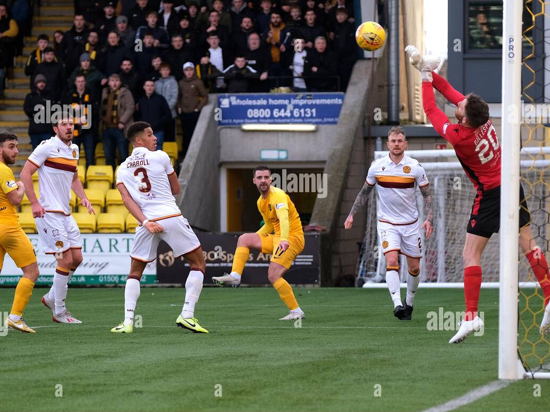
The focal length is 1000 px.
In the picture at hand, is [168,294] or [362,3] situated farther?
[362,3]

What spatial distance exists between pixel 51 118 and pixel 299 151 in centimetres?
551

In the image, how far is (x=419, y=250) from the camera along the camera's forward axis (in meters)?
11.8

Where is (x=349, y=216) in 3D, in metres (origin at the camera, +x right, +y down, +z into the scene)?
(0.86, 0.13, 11.45)

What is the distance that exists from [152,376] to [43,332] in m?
3.95

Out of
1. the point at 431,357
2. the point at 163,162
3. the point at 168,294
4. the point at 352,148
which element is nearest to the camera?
the point at 431,357

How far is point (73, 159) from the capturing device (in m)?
11.9

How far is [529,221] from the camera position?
851cm

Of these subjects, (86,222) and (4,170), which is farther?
(86,222)

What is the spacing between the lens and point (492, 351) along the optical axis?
26.5 feet

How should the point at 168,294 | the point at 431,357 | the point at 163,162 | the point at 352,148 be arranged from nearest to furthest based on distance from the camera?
the point at 431,357
the point at 163,162
the point at 168,294
the point at 352,148

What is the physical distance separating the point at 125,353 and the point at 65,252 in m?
3.75

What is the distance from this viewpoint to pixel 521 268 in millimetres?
10758

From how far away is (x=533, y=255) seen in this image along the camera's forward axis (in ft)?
29.0

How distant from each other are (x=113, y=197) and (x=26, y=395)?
14943 mm

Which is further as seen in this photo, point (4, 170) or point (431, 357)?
point (4, 170)

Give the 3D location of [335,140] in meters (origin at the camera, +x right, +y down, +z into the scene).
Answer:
(1.30, -1.41, 21.57)

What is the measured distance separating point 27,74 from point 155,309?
10509 millimetres

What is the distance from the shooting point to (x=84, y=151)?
72.5ft

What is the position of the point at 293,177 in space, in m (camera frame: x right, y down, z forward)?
(0.44, -0.68, 23.67)

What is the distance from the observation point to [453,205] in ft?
63.6

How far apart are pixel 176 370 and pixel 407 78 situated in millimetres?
23602

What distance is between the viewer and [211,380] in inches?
259
